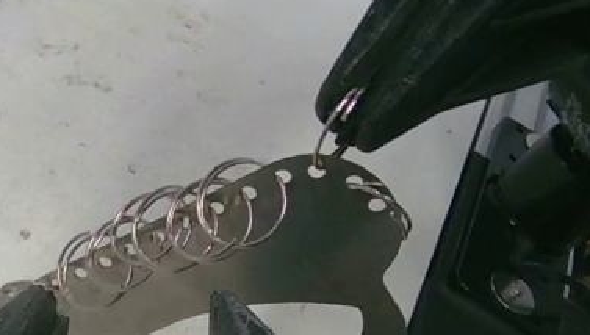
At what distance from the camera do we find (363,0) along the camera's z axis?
2.020 feet

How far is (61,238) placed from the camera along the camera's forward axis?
1.053ft

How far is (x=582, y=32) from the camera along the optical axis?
19.9 cm

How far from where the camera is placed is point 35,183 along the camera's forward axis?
33.5 cm

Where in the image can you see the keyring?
(316,238)

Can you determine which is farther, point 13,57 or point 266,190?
point 13,57

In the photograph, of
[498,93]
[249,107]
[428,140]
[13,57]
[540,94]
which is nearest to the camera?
[498,93]

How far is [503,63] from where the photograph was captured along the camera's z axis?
19.3cm

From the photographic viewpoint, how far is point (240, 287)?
18.4 centimetres

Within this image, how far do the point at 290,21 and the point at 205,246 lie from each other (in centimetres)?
38.9

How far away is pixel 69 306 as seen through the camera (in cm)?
18.3

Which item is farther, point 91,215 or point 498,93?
point 91,215

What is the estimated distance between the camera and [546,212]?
463 mm

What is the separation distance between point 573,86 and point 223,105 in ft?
0.660

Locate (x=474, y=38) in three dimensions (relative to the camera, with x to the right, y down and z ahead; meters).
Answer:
(0.039, -0.029, 0.166)

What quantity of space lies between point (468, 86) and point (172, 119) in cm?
25.3

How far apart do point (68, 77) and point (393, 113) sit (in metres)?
0.282

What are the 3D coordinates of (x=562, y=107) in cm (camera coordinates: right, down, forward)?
(15.1, -3.3, 43.7)
